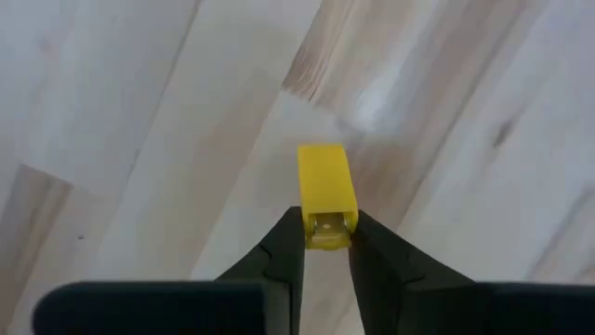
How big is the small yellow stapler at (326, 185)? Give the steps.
Physical size ≈ 3.9 cm
Edge pixels: (321, 144), (334, 250)
Size in the image = √((334 - 321)² + (250 - 144)²) = 107 px
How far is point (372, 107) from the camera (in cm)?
13.6
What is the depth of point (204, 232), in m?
0.142
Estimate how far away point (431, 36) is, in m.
0.132
